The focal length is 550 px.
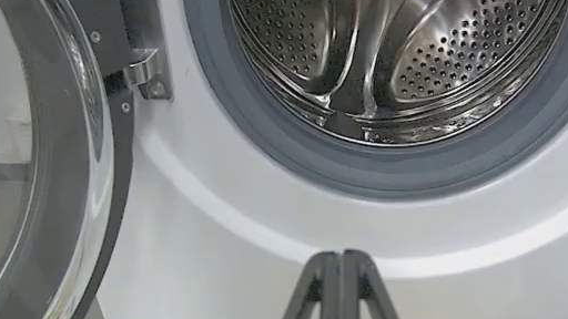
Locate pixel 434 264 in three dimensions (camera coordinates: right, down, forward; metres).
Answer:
(0.147, 0.103, 0.513)

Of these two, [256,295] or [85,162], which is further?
[256,295]

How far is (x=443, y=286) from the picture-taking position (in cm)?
51.4

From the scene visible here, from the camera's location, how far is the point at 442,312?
52.9 cm

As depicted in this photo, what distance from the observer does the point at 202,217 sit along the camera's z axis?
518mm

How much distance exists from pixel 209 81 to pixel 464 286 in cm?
30.6

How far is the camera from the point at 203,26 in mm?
456

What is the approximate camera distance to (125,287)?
0.574 meters

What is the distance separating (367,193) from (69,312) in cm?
28.1

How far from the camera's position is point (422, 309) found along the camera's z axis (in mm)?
532

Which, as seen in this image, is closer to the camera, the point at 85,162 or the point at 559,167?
the point at 85,162

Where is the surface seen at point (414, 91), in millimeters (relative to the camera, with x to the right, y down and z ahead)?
(198, -103, 829)

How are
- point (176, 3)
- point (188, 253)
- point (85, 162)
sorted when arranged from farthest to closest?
point (188, 253), point (176, 3), point (85, 162)

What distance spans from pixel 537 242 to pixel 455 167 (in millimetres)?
108

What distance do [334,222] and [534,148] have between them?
195mm

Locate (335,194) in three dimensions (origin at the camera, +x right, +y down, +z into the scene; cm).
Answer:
(4.8, 3.3, 50.9)

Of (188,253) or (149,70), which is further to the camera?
(188,253)

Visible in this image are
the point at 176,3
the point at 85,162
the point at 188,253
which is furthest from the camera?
the point at 188,253

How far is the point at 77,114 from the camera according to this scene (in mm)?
303

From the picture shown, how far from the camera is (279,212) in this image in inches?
20.69

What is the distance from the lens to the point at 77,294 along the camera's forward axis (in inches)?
12.53

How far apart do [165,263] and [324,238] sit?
0.161 metres

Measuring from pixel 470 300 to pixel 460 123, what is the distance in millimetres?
179
